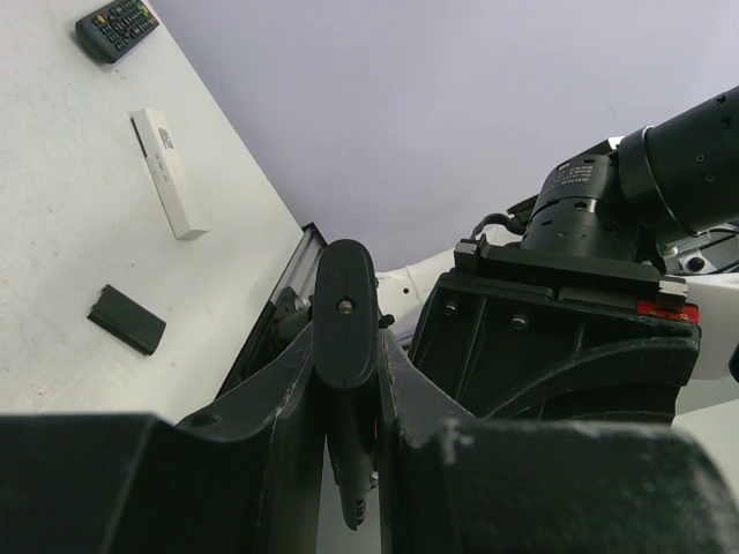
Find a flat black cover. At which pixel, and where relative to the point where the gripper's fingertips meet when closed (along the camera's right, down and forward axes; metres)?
(128, 320), offset (-0.200, 0.016, 0.238)

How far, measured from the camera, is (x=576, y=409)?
187 mm

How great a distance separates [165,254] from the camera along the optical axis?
1.541ft

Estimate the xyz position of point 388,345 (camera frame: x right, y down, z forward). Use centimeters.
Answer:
(0.6, 1.7, 12.0)

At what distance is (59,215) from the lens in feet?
1.229

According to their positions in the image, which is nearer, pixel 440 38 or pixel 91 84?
pixel 91 84

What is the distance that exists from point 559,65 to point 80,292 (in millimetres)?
697

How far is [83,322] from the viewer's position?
0.355 meters

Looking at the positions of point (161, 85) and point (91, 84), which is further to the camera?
point (161, 85)

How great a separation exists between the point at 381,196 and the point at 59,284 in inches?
21.27

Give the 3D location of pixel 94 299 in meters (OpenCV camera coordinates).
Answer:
(-0.226, 0.014, 0.372)

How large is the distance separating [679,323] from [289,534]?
0.154 meters

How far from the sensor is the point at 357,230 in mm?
831

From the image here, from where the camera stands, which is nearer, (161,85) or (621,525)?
(621,525)

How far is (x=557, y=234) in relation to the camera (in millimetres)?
216

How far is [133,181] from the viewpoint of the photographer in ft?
1.538

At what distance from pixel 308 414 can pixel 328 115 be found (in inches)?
27.82

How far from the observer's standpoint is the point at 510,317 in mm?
191

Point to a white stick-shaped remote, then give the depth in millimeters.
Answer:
[171,173], 493 millimeters
